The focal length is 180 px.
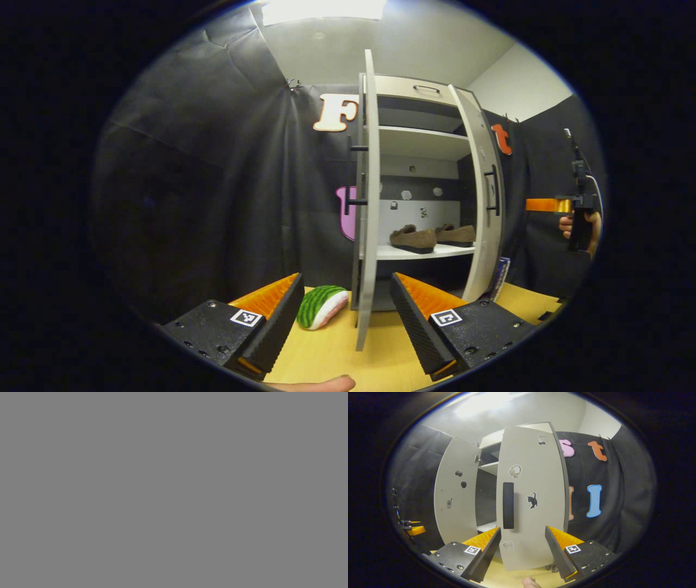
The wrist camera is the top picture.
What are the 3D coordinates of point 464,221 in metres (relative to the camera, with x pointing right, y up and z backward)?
(0.534, -0.114, -0.662)

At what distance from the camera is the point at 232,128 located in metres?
0.46

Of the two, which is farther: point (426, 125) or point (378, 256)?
point (426, 125)

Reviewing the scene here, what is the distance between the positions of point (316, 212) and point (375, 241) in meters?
0.62

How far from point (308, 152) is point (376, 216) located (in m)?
0.71

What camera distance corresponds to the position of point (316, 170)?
82.1 centimetres

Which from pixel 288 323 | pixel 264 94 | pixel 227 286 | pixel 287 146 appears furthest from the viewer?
pixel 287 146

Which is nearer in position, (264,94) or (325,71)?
(264,94)

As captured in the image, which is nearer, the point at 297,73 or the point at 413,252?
the point at 413,252

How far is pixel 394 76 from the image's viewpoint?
52.1 cm

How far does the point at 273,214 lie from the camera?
2.305 ft

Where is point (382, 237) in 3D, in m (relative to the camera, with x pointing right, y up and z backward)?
(0.150, -0.189, -0.729)

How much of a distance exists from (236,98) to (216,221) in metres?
0.48

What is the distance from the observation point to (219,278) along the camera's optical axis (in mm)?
388

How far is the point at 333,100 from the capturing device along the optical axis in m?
0.84

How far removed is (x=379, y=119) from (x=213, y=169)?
68.9 cm

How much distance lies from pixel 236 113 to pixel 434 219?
942 mm

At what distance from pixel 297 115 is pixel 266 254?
821mm

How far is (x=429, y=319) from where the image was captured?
0.07 m

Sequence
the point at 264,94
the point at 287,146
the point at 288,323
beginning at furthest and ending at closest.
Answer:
the point at 287,146
the point at 264,94
the point at 288,323

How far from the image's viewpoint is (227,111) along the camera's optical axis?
15.67 inches

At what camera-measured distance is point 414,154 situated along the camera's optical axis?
28.12 inches

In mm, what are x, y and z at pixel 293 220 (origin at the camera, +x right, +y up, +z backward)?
(-255, -109, -789)
